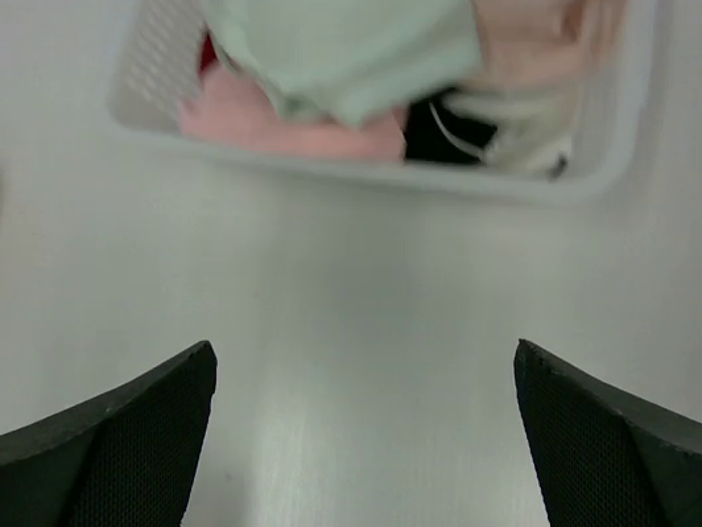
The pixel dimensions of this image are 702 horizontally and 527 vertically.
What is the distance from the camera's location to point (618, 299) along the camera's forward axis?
1.166 ft

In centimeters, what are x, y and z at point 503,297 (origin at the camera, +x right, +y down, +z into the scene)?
(11.1, 2.5, 37.1)

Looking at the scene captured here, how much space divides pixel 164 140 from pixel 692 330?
37.8 cm

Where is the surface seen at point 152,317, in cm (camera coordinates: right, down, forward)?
(-16.1, 4.4, 42.2)

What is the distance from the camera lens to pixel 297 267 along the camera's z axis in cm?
40.9

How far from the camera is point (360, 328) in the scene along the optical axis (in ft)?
1.26

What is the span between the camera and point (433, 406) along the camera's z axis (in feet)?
1.18

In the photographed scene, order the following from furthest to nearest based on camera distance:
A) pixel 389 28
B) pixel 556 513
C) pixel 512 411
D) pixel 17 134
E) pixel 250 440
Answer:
pixel 17 134
pixel 250 440
pixel 512 411
pixel 389 28
pixel 556 513

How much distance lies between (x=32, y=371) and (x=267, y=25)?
0.34 m

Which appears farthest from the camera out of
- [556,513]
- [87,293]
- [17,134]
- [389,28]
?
[17,134]

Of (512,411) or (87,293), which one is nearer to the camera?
(512,411)

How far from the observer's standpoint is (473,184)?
11.77 inches

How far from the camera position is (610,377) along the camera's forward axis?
0.34m

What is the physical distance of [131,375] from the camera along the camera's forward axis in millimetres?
412

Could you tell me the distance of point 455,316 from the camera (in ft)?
1.23

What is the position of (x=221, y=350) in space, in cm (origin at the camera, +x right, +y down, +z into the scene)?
(-10.1, 6.8, 40.3)

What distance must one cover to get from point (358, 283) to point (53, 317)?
264 mm

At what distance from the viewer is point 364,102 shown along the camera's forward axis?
285mm

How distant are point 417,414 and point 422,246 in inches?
4.89

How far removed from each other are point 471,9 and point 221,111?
16.8 cm

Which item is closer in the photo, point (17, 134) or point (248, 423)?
point (248, 423)

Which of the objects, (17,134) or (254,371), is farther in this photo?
(17,134)

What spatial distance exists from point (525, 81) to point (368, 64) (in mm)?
108
